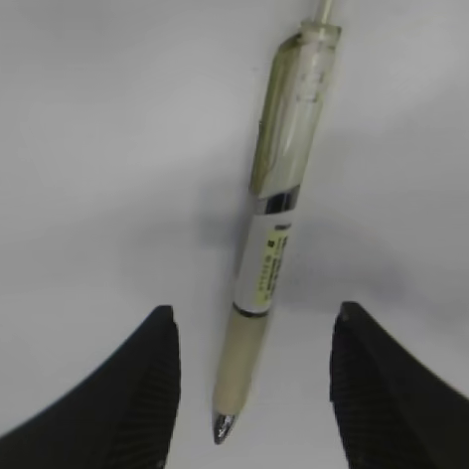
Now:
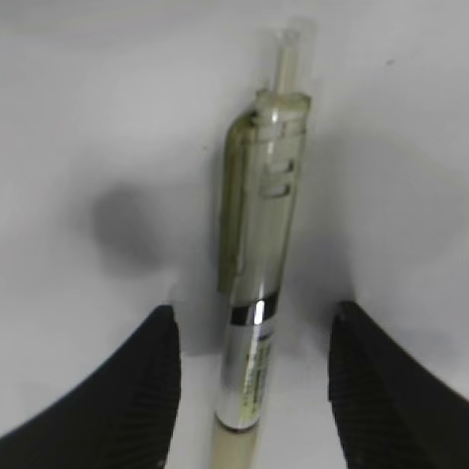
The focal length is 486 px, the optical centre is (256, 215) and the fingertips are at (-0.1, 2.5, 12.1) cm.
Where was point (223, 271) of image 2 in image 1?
[254, 176]
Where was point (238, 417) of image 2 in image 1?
[253, 301]
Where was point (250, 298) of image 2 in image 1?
[277, 189]
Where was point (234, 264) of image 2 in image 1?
[267, 162]
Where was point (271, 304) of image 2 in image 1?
[291, 199]
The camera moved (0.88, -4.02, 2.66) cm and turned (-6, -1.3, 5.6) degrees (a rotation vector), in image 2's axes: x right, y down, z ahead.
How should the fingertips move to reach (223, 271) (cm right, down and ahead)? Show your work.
Match in image 1: (254, 176)
Lens distortion: small
With the camera's turn undone = (254, 176) rotated by (6, 1.3, -5.6) degrees = (259, 124)
Disparity in y = 124 - 271 = -147 px
Pixels from centre = 124 - 215 = -91 px
Depth = (focal length · move down - pixels from centre · move ahead) / disparity = (486 · (-4.02) - (-91) · 2.66) / (-147) = (-1953.72 - (-242.06)) / (-147) = -1711.66 / (-147) = 11.6 cm
Right of the camera = (x - centre x) · depth / focal length = (223 - 256) · 11.6 / 486 = -0.8 cm
Down from the camera = (y - centre y) · depth / focal length = (271 - 215) · 11.6 / 486 = 1.3 cm
Offset = (right, down, depth) - fingertips = (-0.8, 1.3, 11.6) - (-0.1, 2.5, 12.1) = (-0.7, -1.2, -0.5) cm
Between the fingers? maybe
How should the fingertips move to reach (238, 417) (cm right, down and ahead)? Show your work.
Match in image 1: (253, 301)
Lens distortion: small
With the camera's turn undone = (253, 301) rotated by (6, 1.3, -5.6) degrees = (270, 249)
Disparity in y = 249 - 417 = -168 px
Pixels from centre = 249 - 215 = 34 px
Depth = (focal length · move down - pixels from centre · move ahead) / disparity = (486 · (-4.02) - 34 · 2.66) / (-168) = (-1953.72 - 90.44) / (-168) = -2044.16 / (-168) = 12.2 cm
Right of the camera = (x - centre x) · depth / focal length = (238 - 256) · 12.2 / 486 = -0.5 cm
Down from the camera = (y - centre y) · depth / focal length = (417 - 215) · 12.2 / 486 = 5.1 cm
Offset = (right, down, depth) - fingertips = (-0.5, 5.1, 12.2) - (-0.1, 2.5, 12.1) = (-0.4, 2.6, 0.1) cm
Between the fingers? no
